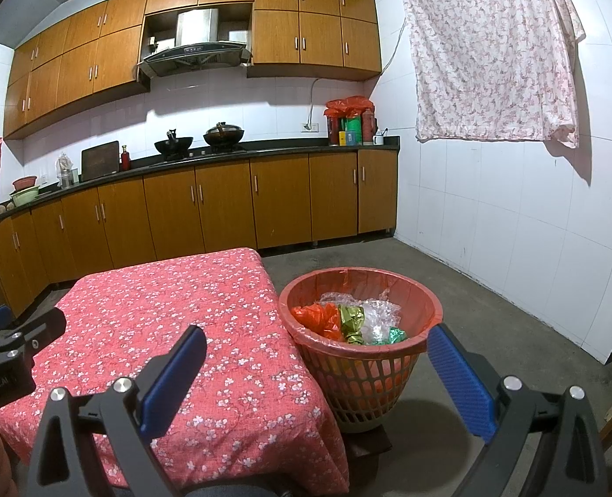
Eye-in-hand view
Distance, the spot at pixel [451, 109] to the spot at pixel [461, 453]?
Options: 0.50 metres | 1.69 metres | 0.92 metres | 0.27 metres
1.69 metres
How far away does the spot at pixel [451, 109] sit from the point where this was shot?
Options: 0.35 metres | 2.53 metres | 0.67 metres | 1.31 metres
1.31 metres
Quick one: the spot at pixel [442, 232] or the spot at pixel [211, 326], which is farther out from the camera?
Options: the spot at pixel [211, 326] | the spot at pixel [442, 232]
the spot at pixel [442, 232]
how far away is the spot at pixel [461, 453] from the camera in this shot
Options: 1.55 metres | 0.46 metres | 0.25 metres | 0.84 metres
0.46 metres
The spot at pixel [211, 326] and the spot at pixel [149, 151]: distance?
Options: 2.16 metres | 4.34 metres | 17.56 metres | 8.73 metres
2.16 metres
